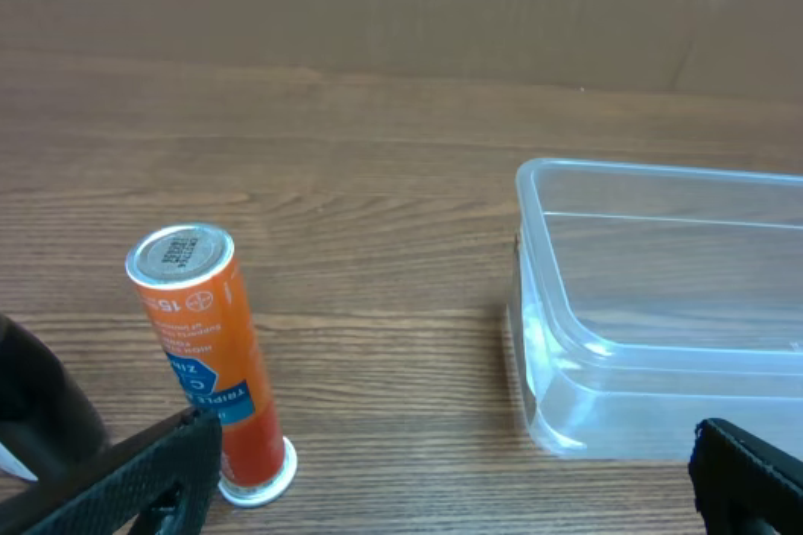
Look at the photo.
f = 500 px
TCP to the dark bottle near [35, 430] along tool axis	0.061 meters.
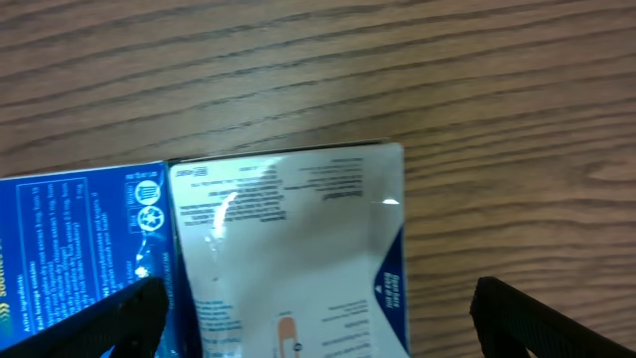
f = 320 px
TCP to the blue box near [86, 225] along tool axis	0.022 meters.
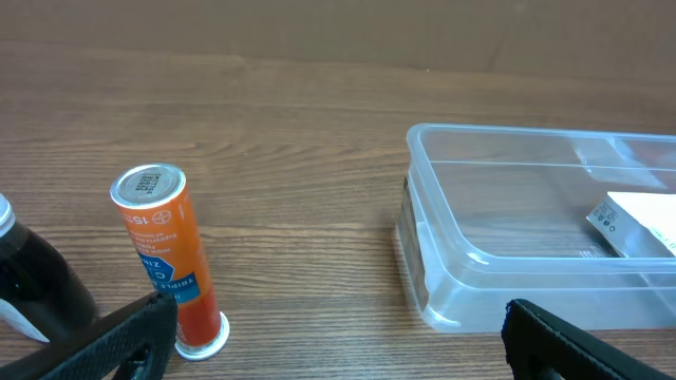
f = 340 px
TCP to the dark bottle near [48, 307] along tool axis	0.061 meters.
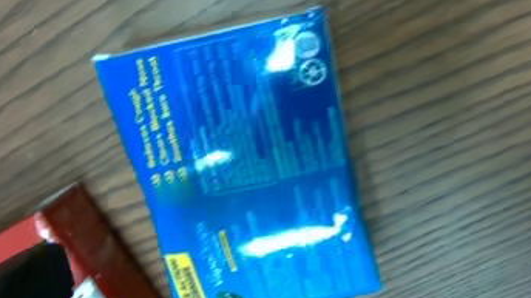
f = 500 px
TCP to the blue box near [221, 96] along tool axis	0.083 meters.
